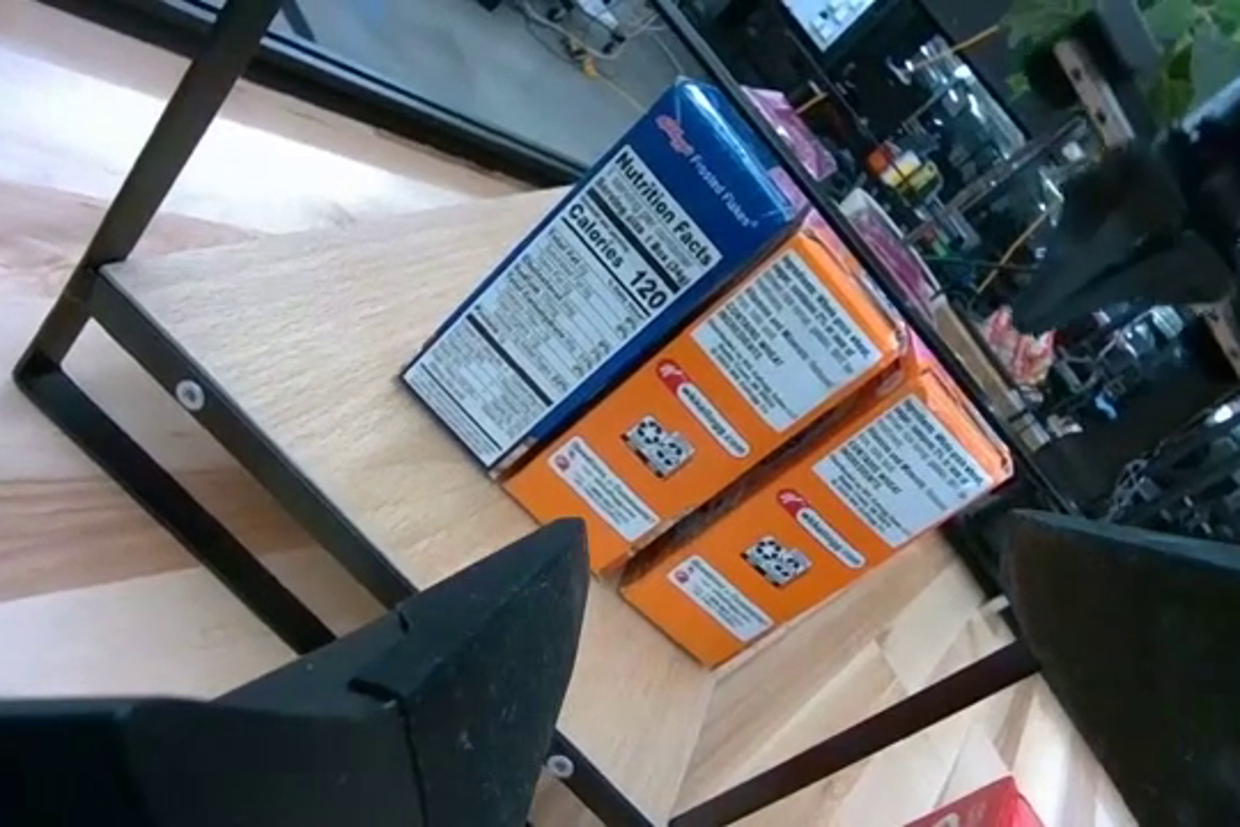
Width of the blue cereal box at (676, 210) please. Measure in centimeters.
4.1cm
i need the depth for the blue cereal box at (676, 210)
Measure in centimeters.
17.6cm
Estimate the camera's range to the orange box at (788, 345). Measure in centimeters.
18.5cm
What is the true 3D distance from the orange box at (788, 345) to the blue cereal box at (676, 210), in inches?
1.7in
